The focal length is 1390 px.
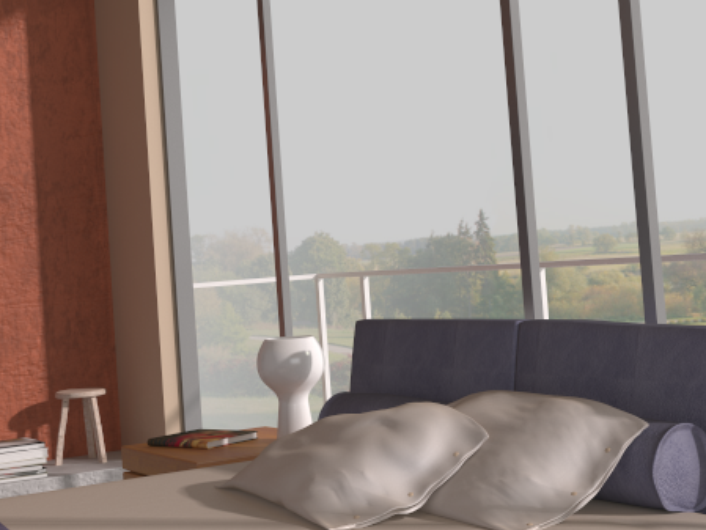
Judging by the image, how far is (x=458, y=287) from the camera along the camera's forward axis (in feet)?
76.5

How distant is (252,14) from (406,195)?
13.5 ft

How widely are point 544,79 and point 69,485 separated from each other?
1775 cm

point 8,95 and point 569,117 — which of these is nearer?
point 8,95

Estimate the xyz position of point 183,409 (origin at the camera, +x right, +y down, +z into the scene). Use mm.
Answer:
(-799, 678, 6612)

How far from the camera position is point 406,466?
3209mm

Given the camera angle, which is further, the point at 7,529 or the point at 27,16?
the point at 27,16

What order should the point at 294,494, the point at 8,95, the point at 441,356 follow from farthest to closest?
the point at 8,95 → the point at 441,356 → the point at 294,494

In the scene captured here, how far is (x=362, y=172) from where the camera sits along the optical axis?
2353 cm

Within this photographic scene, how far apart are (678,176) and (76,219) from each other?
56.3 feet

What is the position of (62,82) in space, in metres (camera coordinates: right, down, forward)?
(-1.47, -0.92, 6.97)

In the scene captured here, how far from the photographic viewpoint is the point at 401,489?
10.4ft

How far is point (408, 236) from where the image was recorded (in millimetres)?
23430

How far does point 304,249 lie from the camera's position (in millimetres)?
23687

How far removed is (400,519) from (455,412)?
1.06ft

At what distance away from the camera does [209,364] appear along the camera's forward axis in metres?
24.0

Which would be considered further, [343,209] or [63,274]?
[343,209]

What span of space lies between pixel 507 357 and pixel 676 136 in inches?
778

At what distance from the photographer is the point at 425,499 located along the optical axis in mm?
3150

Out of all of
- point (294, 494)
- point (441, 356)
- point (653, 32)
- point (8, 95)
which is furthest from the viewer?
point (653, 32)

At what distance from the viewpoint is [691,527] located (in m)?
2.83

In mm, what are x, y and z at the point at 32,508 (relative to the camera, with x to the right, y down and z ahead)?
(-827, 626, 3634)

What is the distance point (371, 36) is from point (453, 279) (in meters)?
4.32
